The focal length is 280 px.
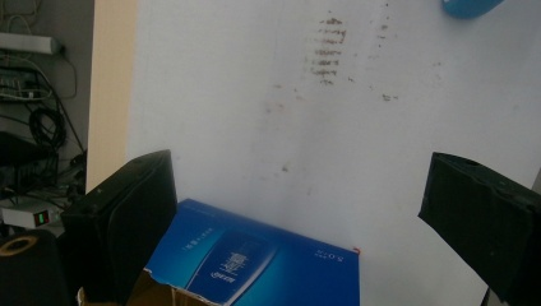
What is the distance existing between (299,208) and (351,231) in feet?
0.229

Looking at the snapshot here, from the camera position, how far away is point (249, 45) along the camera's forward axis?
0.340 m

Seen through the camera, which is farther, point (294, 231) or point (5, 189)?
point (5, 189)

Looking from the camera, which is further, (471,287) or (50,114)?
(50,114)

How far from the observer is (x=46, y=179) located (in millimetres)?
1358

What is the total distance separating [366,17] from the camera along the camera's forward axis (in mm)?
300

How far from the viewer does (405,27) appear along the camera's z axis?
0.958ft

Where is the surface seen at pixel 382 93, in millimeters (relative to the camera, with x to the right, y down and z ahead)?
(124, -67, 308)

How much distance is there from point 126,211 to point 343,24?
1.012 ft

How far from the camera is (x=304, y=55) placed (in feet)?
1.063

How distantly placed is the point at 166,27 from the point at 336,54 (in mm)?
226

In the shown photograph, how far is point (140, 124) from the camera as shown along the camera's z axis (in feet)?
1.319

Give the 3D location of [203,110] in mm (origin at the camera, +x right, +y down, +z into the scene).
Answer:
(-90, -58, 371)

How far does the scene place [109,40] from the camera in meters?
0.408

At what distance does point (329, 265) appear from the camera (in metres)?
0.304

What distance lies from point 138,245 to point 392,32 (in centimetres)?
31.7

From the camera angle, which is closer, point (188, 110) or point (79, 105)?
point (188, 110)
